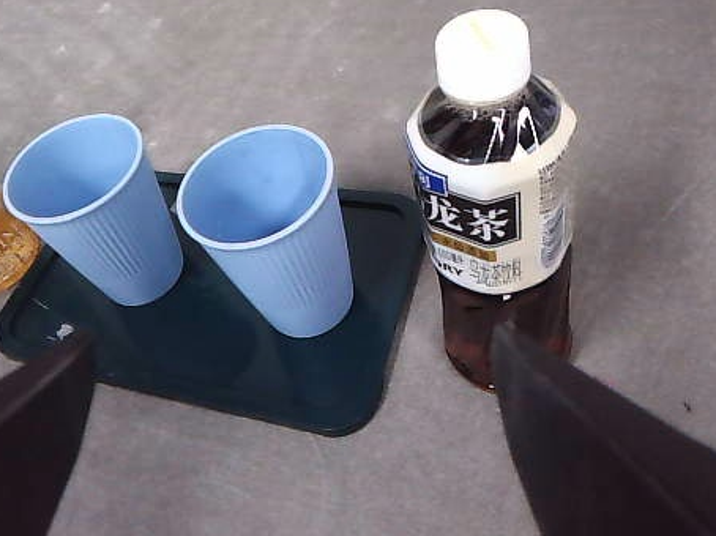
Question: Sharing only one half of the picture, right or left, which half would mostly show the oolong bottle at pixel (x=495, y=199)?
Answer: right

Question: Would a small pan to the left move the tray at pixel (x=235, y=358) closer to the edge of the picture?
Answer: no

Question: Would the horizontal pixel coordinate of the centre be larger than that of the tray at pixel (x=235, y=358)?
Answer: yes

